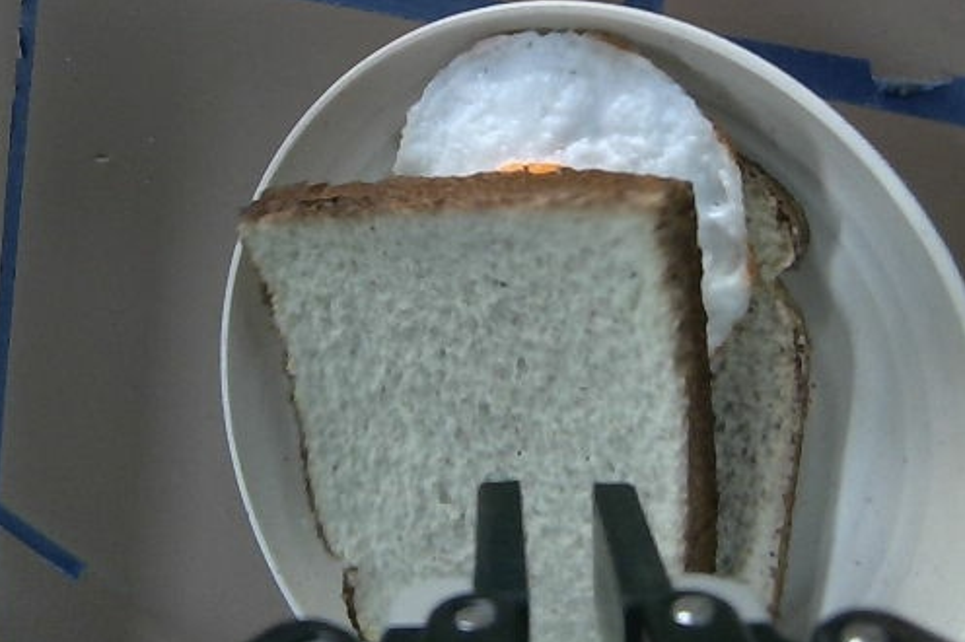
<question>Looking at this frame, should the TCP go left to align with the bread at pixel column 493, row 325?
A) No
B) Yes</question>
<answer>B</answer>
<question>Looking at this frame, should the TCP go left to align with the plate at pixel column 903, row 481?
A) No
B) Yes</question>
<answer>A</answer>
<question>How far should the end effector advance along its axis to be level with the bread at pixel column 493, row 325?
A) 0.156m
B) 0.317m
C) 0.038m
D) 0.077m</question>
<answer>C</answer>
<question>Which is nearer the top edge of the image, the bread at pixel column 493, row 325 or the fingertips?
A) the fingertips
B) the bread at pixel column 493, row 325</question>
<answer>B</answer>
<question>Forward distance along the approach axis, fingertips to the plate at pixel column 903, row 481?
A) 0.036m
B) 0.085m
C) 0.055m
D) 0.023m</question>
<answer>A</answer>
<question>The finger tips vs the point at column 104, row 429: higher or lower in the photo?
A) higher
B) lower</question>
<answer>B</answer>
